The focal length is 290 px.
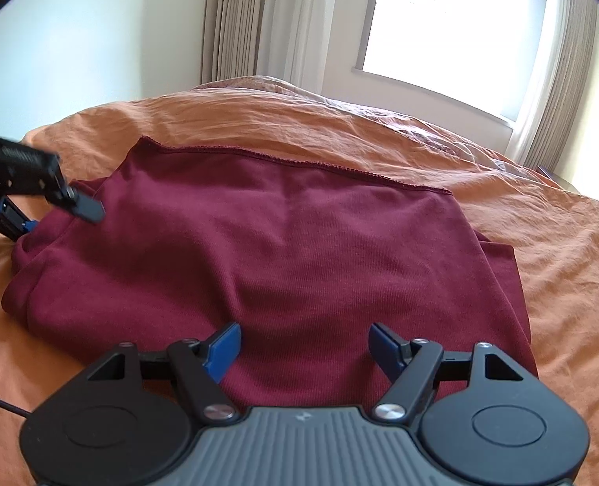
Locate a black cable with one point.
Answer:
(5, 406)

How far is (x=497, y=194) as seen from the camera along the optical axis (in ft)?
1.277

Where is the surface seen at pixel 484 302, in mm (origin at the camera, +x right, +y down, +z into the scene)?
(147, 45, 197)

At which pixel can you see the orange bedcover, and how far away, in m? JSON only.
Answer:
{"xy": [537, 260], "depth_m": 0.282}

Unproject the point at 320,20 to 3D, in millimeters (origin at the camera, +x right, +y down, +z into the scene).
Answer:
(154, -1785, 1831)

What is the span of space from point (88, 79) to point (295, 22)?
5.265 feet

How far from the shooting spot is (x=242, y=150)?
313 mm

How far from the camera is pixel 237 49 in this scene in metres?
2.109

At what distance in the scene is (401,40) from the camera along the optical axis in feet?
6.225

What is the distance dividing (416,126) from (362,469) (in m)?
1.263

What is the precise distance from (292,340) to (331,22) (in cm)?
252.2

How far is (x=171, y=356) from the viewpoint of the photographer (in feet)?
0.267

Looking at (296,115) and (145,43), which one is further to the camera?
(145,43)

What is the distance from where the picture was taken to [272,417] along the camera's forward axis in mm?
55

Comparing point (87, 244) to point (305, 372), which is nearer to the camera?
point (305, 372)

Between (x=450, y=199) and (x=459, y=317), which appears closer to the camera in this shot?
(x=459, y=317)

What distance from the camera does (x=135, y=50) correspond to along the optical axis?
1480mm

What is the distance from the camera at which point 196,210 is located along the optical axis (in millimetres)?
235

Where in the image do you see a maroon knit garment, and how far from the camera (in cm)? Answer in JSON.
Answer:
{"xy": [278, 252], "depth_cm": 21.0}

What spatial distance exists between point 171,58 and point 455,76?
2351 millimetres

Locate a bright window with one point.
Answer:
[451,36]
